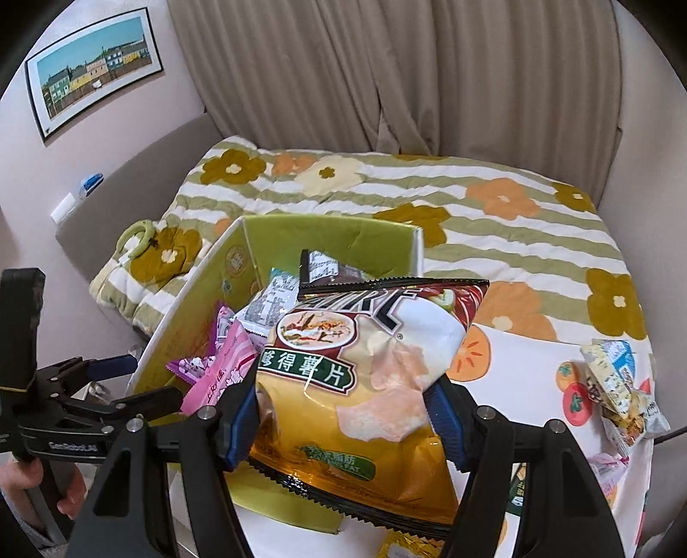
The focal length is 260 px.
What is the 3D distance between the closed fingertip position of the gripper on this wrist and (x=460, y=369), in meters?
0.225

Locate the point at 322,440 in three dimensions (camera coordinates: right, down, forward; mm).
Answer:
(-7, 52, 81)

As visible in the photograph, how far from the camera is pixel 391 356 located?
0.093m

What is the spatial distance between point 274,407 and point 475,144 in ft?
4.279

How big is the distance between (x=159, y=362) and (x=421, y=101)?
124.8 cm

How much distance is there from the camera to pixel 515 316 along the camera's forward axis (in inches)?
20.26

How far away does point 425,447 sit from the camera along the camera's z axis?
0.250ft

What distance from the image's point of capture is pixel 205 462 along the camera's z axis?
0.171 ft

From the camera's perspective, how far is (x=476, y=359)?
0.296 m

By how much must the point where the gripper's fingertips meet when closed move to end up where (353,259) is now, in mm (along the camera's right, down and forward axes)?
(11, -79, 213)

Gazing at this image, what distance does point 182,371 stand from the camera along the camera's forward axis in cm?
24.8

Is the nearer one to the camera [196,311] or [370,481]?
[370,481]

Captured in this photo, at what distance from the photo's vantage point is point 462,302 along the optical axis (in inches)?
4.24

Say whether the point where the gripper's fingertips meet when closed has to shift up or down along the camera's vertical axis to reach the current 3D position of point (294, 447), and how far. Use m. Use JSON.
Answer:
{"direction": "down", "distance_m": 0.021}

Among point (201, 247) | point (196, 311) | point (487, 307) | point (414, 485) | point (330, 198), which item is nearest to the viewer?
point (414, 485)

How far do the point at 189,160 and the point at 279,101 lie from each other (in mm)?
560

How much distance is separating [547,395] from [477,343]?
4.96 inches

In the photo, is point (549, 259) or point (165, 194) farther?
point (165, 194)

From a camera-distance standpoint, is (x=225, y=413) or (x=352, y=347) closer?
(x=225, y=413)

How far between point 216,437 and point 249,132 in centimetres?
159.8

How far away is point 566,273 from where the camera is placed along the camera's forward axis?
54.0 centimetres

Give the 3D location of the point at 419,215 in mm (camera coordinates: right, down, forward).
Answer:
(233, -235, 765)

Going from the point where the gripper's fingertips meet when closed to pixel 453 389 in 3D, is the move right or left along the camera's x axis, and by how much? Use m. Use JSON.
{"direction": "right", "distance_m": 0.040}

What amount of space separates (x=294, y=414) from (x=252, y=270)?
33.5 cm

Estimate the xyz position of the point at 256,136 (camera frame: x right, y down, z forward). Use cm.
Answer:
(-49.5, -88.7, 125.1)

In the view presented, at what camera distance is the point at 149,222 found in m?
0.743

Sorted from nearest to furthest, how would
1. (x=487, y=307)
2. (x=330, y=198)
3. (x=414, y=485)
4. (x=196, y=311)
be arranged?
1. (x=414, y=485)
2. (x=196, y=311)
3. (x=487, y=307)
4. (x=330, y=198)
